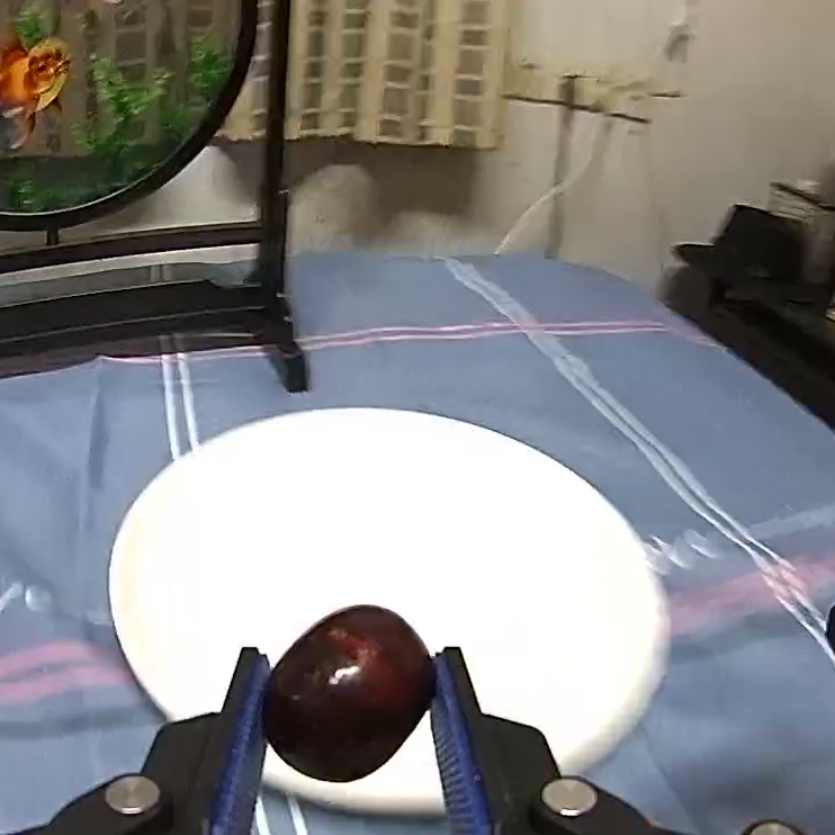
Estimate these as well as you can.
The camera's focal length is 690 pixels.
Do you know how wide the dark purple plum seen at (349, 691) is, in centimeters? Number only.
=> 3.0
Along the viewing direction, how far away is the white plate, in centimeters? Number only.
=> 37.2
Find the depth of the dark purple plum seen at (349, 691). Answer in centimeters. Number only.
=> 10.5
Kindly provide the distance between the dark purple plum seen at (349, 691) and the white plate seen at (293, 519). Answer in centimeters. Number only.
=> 26.8
